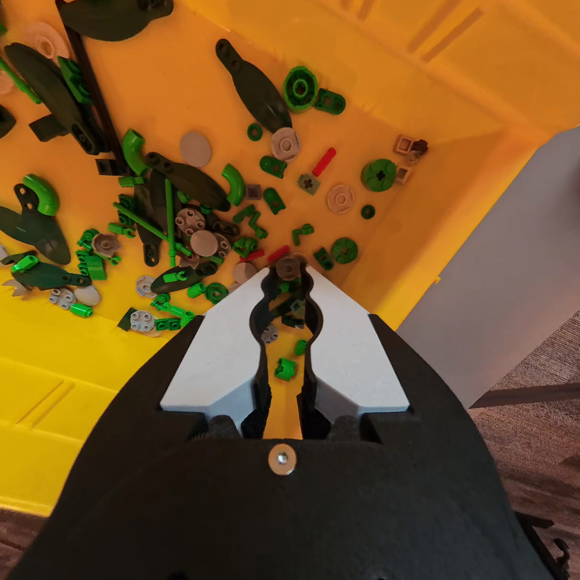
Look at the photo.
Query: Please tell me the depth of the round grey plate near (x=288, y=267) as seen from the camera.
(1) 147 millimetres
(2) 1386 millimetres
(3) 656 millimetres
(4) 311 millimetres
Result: 1
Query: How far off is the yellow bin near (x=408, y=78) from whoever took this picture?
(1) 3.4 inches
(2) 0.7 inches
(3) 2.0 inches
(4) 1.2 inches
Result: 1
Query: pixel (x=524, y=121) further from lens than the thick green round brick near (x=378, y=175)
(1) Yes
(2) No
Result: 2
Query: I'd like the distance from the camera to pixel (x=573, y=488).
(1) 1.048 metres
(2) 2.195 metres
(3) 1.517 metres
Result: 3
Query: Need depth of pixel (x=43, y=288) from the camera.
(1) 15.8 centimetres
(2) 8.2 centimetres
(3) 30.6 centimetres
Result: 1
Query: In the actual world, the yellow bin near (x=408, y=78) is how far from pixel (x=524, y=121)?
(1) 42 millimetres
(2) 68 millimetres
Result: 1
